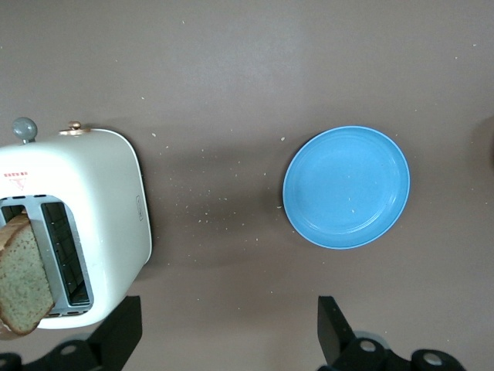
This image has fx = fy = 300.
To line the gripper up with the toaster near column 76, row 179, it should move 17 centimeters to the left and 6 centimeters up.
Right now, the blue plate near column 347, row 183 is 36 centimeters from the gripper tips.
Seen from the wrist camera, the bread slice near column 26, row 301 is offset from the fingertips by 22 centimeters to the left.
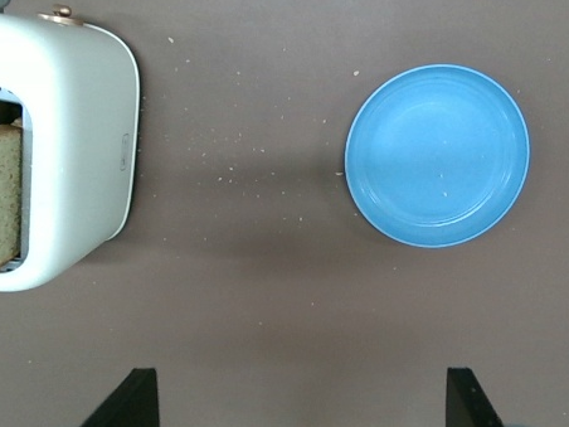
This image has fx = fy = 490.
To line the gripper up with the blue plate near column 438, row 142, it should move 12 centimeters to the right and 8 centimeters up.
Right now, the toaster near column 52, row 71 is 33 centimeters from the gripper tips.
